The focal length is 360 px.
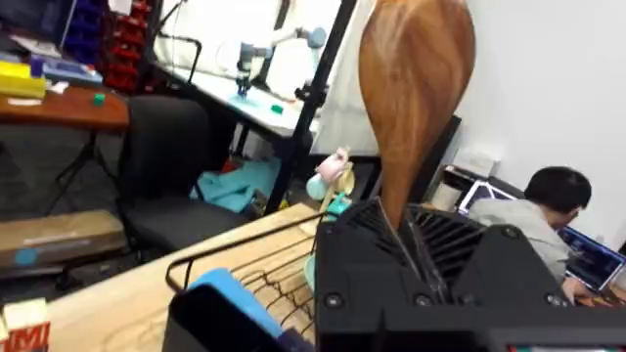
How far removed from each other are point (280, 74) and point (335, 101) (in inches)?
47.39

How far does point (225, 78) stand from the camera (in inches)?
98.59

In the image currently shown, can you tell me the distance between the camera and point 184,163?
1.493 m

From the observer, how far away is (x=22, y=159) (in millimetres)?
2262

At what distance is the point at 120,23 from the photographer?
312.6 cm

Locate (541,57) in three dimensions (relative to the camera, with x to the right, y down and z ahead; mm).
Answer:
(1332, -705, 2051)

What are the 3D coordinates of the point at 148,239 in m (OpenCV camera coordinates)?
(-0.596, 0.219, 1.311)

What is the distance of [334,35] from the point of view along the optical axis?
1401mm

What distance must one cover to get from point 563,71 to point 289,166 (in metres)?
1.655

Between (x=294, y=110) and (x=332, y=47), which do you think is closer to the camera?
(x=332, y=47)

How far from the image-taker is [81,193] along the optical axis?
7.036 feet

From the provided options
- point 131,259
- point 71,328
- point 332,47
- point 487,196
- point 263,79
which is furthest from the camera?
point 263,79

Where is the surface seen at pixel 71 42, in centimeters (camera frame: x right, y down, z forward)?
(-201.9, -116.1, 301.5)

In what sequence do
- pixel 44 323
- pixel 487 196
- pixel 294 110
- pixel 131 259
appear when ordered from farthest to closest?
pixel 294 110 > pixel 487 196 > pixel 131 259 > pixel 44 323

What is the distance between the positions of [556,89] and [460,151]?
23.75 inches

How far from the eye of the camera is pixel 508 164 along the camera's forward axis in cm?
216.3

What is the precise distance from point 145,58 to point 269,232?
6.539 feet

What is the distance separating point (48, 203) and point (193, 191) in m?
0.797

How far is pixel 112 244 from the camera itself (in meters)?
1.746

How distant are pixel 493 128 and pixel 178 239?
192.5 centimetres

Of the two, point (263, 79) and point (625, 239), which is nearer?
point (625, 239)

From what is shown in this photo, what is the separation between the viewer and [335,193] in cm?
79.7

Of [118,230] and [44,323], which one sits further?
[118,230]
